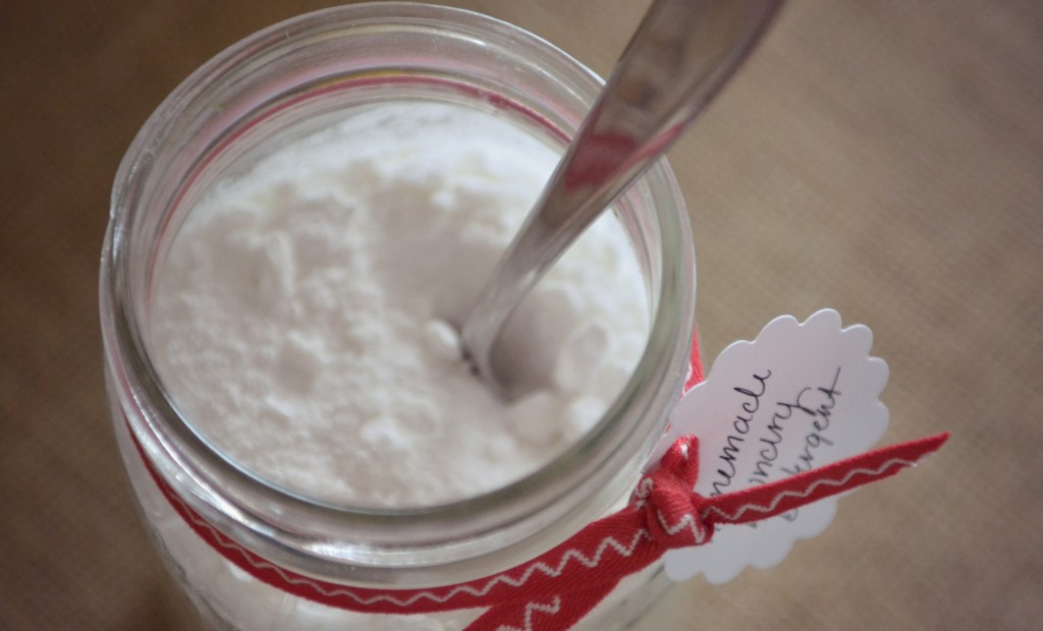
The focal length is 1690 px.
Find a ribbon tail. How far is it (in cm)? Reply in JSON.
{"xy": [817, 482], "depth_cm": 25.8}
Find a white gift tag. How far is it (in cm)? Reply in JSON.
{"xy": [776, 429], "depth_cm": 26.8}
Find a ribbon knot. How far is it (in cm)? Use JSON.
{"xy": [676, 499], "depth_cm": 25.4}
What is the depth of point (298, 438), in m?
0.260
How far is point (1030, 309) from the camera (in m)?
0.358
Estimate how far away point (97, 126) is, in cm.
34.9
